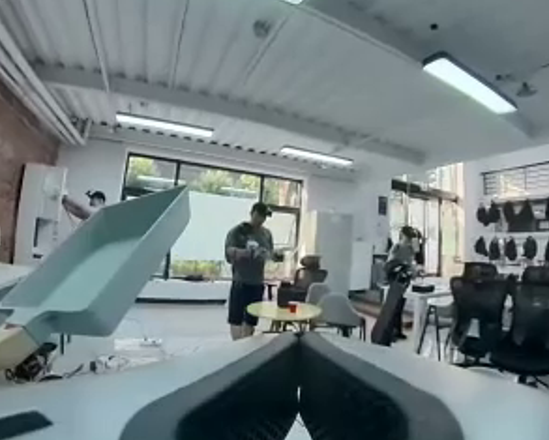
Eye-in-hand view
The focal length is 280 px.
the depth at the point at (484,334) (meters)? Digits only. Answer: 1.983
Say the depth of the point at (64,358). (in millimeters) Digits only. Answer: 2270
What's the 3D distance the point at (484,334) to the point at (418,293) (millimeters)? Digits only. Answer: 964
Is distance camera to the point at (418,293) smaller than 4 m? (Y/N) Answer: Y
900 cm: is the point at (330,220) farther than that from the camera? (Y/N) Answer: N
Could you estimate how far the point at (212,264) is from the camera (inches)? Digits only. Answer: 210.7
